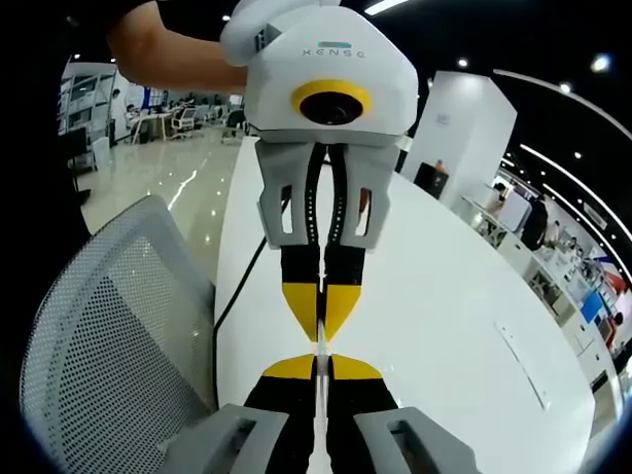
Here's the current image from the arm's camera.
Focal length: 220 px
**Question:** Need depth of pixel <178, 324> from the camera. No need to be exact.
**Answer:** The camera is separated from pixel <178, 324> by 21 centimeters.

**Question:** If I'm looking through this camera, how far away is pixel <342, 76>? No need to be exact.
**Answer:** The image puts pixel <342, 76> at a depth of 5 centimeters.

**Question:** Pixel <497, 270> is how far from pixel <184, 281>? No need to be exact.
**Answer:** Going straight from pixel <184, 281> to pixel <497, 270> covers 101 centimeters.

